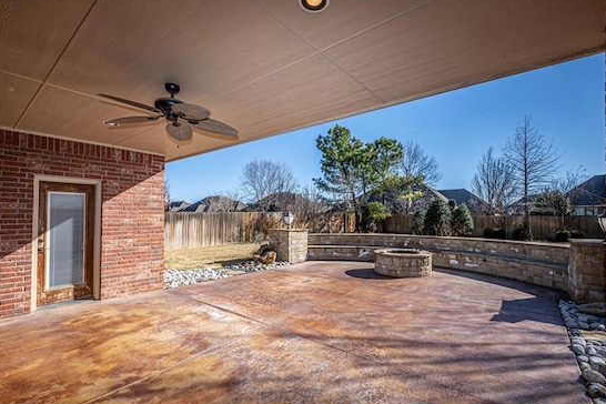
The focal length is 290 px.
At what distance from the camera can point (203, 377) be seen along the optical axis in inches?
95.2

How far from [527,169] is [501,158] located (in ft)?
6.35

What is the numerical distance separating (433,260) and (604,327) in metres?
4.18

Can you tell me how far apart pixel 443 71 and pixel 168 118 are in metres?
2.60

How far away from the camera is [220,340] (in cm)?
315

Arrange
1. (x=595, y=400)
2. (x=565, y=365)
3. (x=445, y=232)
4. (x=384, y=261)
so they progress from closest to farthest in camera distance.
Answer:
1. (x=595, y=400)
2. (x=565, y=365)
3. (x=384, y=261)
4. (x=445, y=232)

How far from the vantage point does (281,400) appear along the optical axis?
2.07 m

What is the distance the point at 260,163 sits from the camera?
76.4 feet

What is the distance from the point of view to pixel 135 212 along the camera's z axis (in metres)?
5.31

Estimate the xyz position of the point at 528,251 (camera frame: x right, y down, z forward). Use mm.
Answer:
(4815, 1055, 5792)

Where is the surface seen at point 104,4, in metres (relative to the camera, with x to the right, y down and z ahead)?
(-1.14, -1.13, 1.79)

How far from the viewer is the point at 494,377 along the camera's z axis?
7.35 ft

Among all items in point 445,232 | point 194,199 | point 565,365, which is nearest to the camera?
point 565,365

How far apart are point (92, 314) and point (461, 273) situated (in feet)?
22.6

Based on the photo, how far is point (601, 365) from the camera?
7.36 feet

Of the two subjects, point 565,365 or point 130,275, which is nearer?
point 565,365

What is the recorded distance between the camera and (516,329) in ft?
10.4

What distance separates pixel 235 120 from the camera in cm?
378

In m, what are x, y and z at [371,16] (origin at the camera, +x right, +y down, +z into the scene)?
(0.43, -1.15, 1.80)

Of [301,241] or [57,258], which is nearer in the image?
[57,258]

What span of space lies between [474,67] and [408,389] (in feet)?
8.68

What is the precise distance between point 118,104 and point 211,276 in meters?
4.40

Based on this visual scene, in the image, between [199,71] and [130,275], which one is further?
[130,275]
